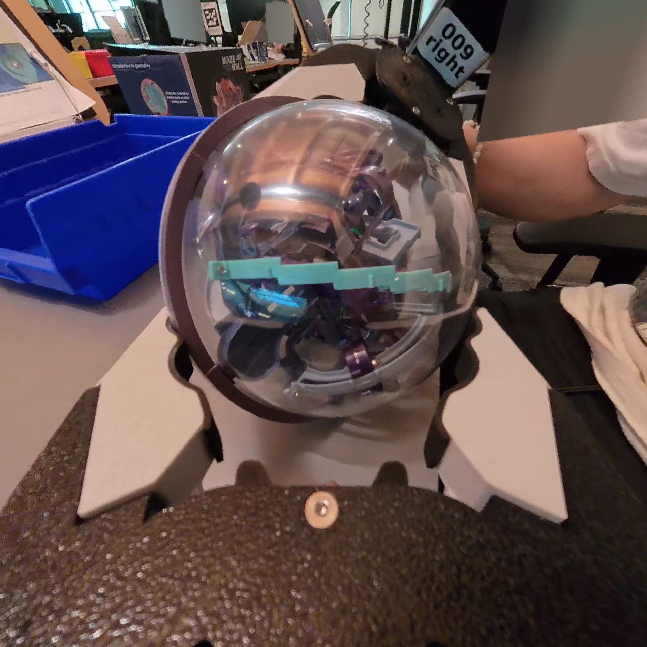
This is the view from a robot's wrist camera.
### Range to the point at (442, 110)? Use m.
0.188 metres

### Taking the point at (545, 529) as the closer one, how much farther is the point at (205, 91)? Use m.
0.428 metres

### Give me the range from the camera to the point at (569, 412). Use m.
0.073 metres

